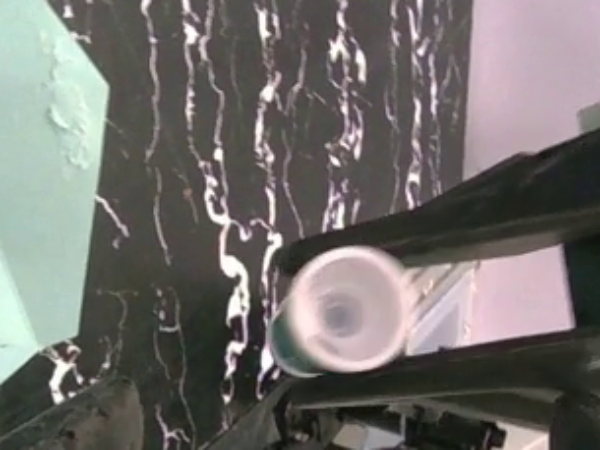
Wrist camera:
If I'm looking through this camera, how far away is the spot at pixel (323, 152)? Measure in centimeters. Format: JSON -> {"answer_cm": 57.9}
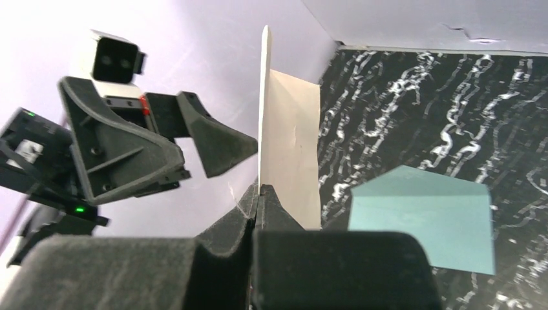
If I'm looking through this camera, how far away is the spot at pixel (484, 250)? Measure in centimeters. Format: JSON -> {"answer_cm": 38.0}
